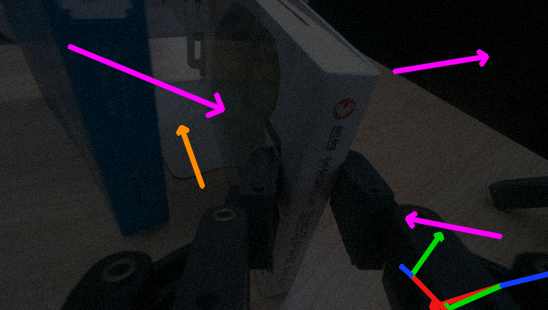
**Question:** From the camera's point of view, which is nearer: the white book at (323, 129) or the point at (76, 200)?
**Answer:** the white book at (323, 129)

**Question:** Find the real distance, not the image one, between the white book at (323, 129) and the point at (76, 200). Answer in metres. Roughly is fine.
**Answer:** approximately 0.17 metres

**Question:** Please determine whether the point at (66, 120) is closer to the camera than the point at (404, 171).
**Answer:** yes

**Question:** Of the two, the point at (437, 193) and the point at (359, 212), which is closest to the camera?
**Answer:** the point at (359, 212)

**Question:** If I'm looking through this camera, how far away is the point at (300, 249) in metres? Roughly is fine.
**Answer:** approximately 0.11 metres

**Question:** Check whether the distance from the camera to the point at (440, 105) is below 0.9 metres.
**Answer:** yes

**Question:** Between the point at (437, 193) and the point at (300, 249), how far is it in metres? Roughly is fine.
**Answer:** approximately 0.18 metres

